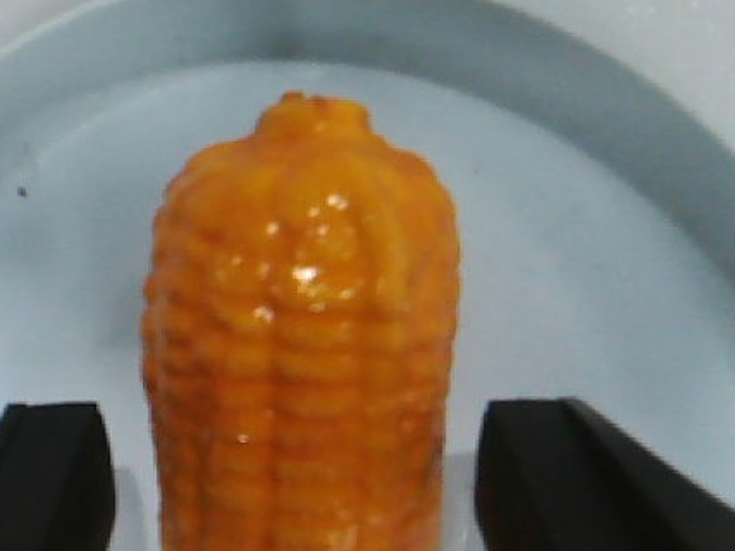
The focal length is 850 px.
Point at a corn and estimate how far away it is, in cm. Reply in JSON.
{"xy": [303, 283], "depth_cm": 10.3}
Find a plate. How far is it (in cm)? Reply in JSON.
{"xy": [641, 283], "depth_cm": 15.0}
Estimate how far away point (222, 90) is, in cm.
15.5
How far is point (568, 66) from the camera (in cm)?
14.1
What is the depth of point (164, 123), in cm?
15.6
